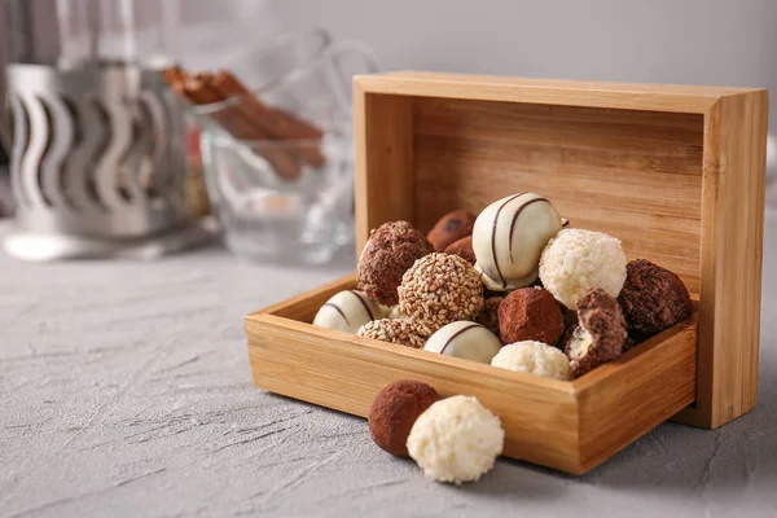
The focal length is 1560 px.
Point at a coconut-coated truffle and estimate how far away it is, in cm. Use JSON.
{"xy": [456, 439], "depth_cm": 45.1}
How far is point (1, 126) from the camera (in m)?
0.778
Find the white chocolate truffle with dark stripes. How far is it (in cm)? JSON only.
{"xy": [513, 240], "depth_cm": 49.5}
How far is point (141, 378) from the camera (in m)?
0.562
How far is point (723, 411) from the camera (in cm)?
50.1
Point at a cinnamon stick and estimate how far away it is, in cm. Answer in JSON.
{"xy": [240, 126], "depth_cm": 70.8}
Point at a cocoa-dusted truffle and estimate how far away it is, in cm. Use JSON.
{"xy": [389, 259], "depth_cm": 51.8}
